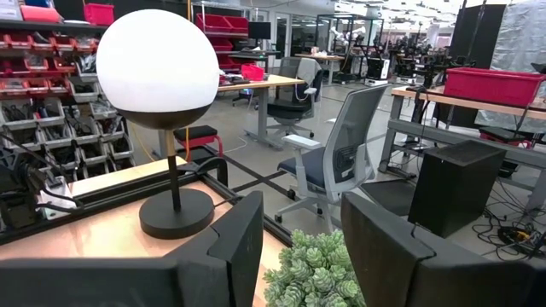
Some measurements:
- how much do we shift the wrist sideways to center the fingers on the green spiky plant ball
In centimeters, please. Positive means right.
= 3.2
- Would moving the gripper 7 cm in its pointing direction leave it still before the green spiky plant ball?
= Yes.
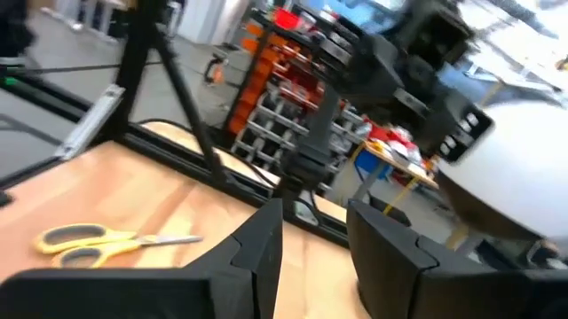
- how much do we shift the wrist sideways to center the fingers on the yellow-handled scissors
In centimeters, please. Count right as positive.
= -24.2
- Would moving the gripper 7 cm in its pointing direction leave it still before the yellow-handled scissors?
= Yes.
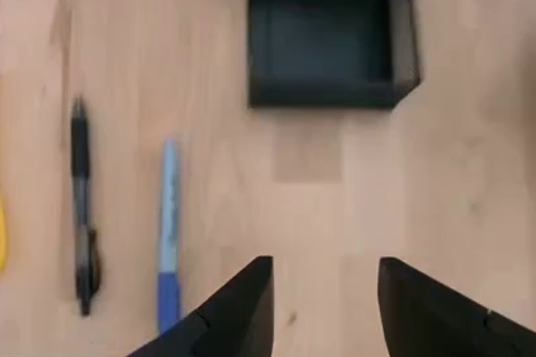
- how much do we shift the wrist sideways to center the fingers on the black pen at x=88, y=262
In centimeters, please. Count right as positive.
= -13.6
- Would moving the gripper 20 cm in its pointing direction leave it still before the black pen?
= No.
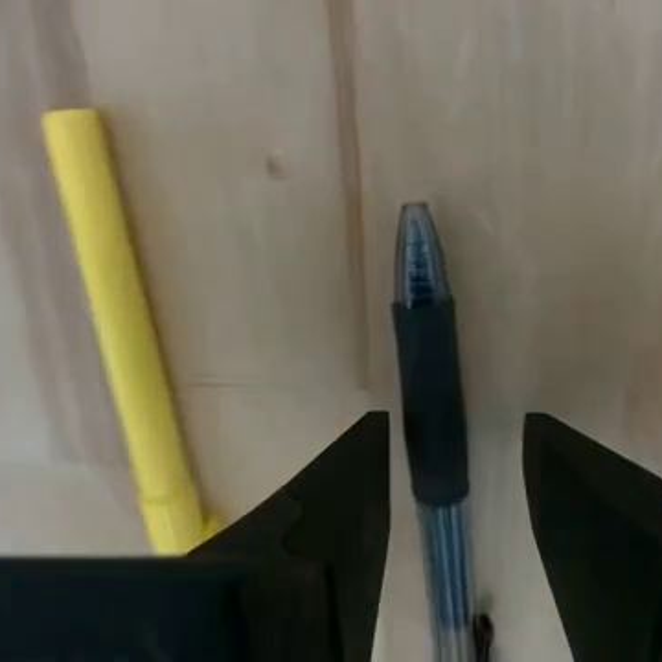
- how much do we shift the wrist sideways to center the fingers on the dark slim pen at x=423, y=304
In centimeters, please. Count right as positive.
= -0.6
